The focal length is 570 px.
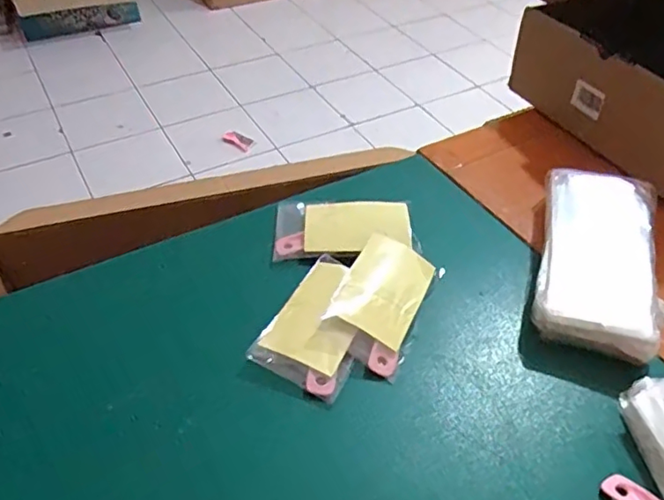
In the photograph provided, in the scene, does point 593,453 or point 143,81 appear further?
point 143,81

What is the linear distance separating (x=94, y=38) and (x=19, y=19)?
0.28 m

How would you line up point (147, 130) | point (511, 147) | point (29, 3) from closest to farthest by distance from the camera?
point (511, 147) → point (147, 130) → point (29, 3)

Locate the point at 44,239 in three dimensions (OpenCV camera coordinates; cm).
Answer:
(-35.2, -1.3, 71.2)

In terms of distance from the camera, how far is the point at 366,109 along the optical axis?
6.920 feet

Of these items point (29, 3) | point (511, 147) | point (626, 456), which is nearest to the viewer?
point (626, 456)

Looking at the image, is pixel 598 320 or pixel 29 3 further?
pixel 29 3

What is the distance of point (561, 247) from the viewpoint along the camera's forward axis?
0.46 meters

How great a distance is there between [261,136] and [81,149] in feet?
2.03

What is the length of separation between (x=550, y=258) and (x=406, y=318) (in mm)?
125

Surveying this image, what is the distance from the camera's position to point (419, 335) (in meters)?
0.44

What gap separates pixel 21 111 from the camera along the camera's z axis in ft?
6.59

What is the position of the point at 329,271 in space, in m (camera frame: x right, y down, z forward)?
(-0.002, 0.017, 0.462)

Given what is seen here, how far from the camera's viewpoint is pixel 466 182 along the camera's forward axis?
22.58 inches

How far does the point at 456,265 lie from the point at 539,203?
0.12 meters

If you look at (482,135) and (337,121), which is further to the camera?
(337,121)

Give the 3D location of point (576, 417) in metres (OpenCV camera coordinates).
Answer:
(0.169, 0.115, 0.396)

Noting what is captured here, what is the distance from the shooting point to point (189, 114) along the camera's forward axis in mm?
2290

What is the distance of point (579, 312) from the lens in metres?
0.41

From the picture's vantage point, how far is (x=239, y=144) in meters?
1.96

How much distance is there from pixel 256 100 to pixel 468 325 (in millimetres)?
1901

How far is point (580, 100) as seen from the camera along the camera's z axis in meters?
0.60

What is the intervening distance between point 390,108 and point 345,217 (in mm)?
1709
